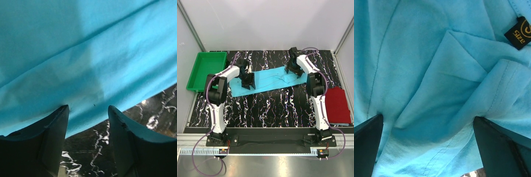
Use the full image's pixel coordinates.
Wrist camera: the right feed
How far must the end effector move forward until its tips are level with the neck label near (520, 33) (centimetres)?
2.3
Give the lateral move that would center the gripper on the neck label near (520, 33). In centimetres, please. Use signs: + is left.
-6.5
